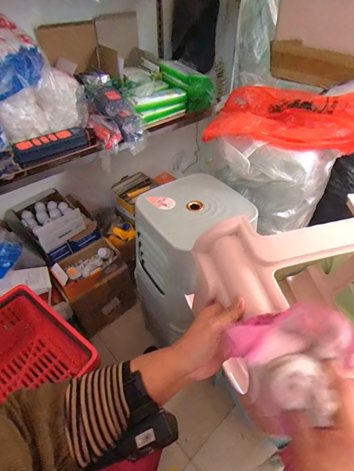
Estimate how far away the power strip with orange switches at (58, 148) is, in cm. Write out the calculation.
Edges: (14, 158), (93, 133)
True size: about 21.8 cm
Size in pixels = sqrt((93 - 14)^2 + (158 - 133)^2) = 83 px
Focal length: about 270 px
Depth = focal length * true size / size in pixels = 270 * 21.8 / 83 = 70.9 cm
